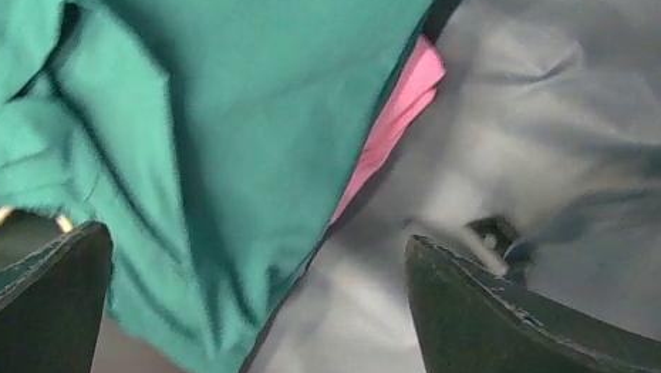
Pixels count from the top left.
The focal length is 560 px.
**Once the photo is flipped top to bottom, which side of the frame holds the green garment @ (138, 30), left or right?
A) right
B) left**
B)

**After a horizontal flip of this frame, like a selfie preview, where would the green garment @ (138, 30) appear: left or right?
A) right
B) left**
A)

